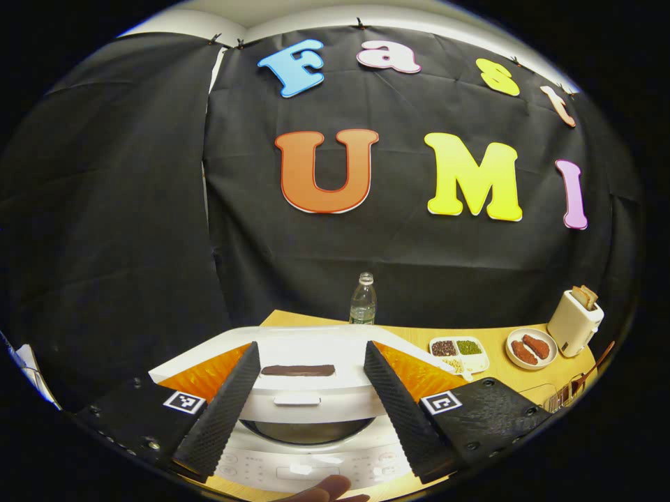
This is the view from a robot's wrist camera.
**Is the separation between the point at (x=396, y=356) and the camera under 30 cm?**
Yes

**Tell me if the point at (x=242, y=111) is nearer to the camera than 100 cm.**
Yes

**I need to know which of the point at (x=414, y=250) and the point at (x=458, y=359) is farther from the camera.**
point at (x=414, y=250)

**Please report the distance between the lens and the point at (x=154, y=332). Measure in centimeters. Just the number.**
49.3

**Where along the depth axis is the point at (x=502, y=332), counting from the camera? Measure in centimeters. Just the number.**
48.4

